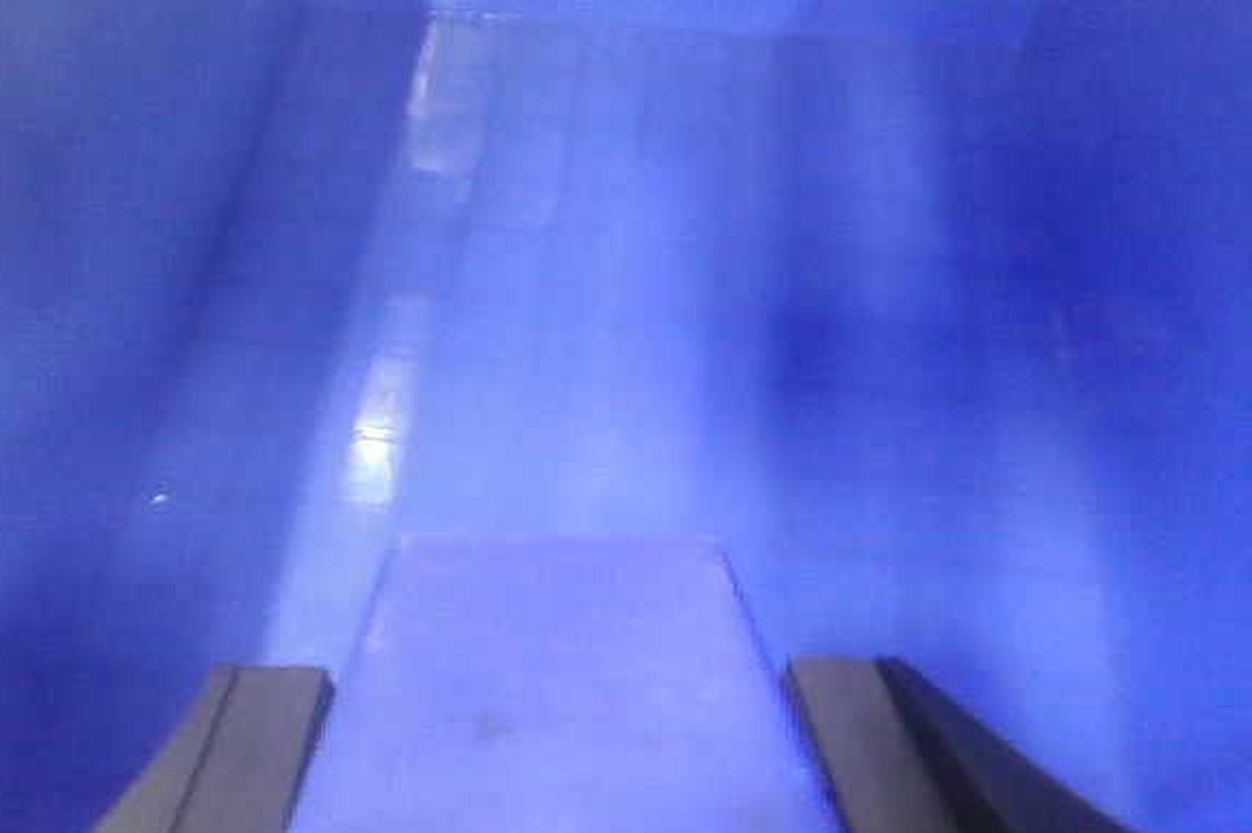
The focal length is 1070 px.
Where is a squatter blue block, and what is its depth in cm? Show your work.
Pixel: (565, 799)
Edge pixels: (311, 770), (814, 770)
Size in pixels = 814 − 311 = 503 px
Real size ≈ 4.0 cm
Depth = focal length × real size / size in pixels = 1070 × 4.0 / 503 = 8.5 cm
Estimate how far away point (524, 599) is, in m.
0.105
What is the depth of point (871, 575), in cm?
33.0
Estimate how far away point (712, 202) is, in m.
0.411
